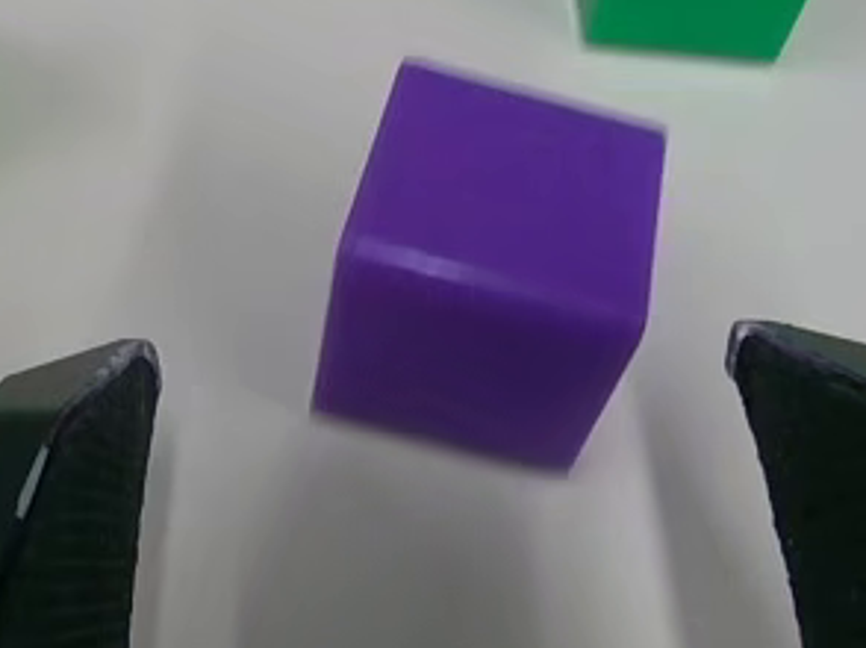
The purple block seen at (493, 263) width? around 1.2 inches
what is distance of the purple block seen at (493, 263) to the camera around 4.4 inches
